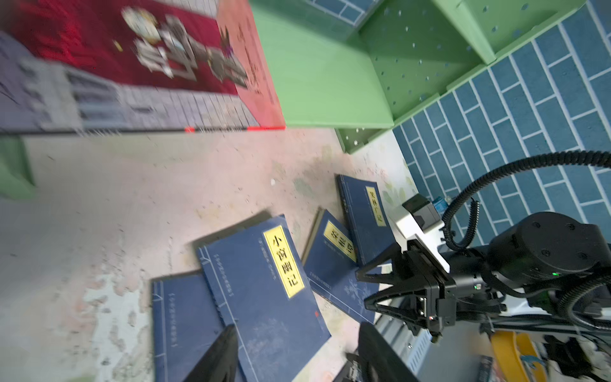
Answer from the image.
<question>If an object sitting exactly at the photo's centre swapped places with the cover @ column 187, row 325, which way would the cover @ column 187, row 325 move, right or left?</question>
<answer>right</answer>
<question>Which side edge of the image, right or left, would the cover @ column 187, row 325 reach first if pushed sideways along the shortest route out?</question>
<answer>left</answer>
